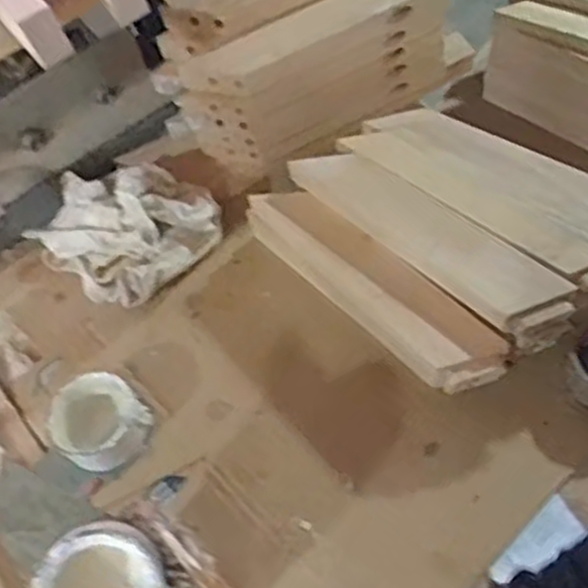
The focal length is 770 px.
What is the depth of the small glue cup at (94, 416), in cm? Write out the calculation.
Opposite edges: (47, 422), (154, 422)
Real span ≈ 10.3 cm
Apparent span = 154 - 47 = 107 px
Distance = focal length · real span / apparent span = 770 · 10.3 / 107 = 74.1 cm
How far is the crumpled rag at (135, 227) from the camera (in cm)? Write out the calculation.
Opposite edges: (65, 172), (187, 271)
Real span ≈ 17.1 cm
Apparent span = √((187 - 65)² + (271 - 172)²) = 157 px
Distance = focal length · real span / apparent span = 770 · 17.1 / 157 = 83.9 cm
